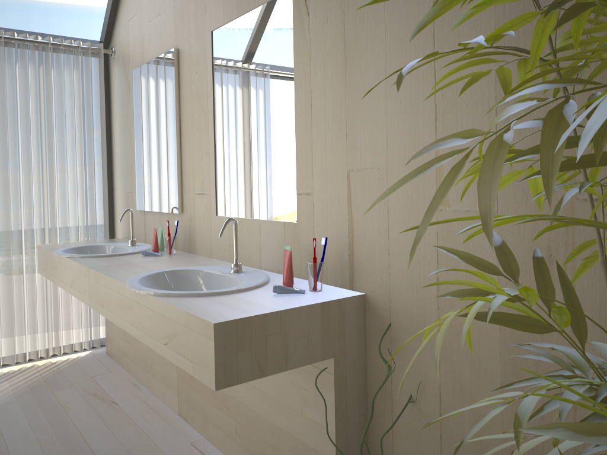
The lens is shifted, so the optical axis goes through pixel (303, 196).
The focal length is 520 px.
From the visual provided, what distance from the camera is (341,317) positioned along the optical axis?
5.27ft

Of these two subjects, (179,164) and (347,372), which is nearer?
(347,372)

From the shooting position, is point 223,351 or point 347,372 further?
point 347,372

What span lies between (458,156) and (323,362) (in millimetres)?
754

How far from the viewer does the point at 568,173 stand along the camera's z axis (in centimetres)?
113

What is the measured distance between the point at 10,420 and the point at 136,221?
1279 mm

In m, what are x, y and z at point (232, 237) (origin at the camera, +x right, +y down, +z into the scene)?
(-0.32, 0.19, 2.35)

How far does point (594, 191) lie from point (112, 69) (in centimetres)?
360

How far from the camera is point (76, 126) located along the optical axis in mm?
3527

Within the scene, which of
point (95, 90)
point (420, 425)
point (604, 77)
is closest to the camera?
point (604, 77)

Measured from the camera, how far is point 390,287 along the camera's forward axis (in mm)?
1574

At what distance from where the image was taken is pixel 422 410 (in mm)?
1490

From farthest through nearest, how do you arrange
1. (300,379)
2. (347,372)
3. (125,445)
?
(125,445), (300,379), (347,372)

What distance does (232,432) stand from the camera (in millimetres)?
2130

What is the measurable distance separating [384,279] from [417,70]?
2.04 ft

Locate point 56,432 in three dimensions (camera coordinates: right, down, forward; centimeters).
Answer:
(-114, 109, 242)

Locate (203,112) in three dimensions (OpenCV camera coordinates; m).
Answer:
(-0.48, -0.40, 2.54)

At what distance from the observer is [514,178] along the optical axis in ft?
2.70

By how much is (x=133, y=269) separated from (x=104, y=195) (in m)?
1.52

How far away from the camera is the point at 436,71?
141cm

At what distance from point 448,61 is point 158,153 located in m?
1.99

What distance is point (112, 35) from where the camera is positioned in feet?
11.9
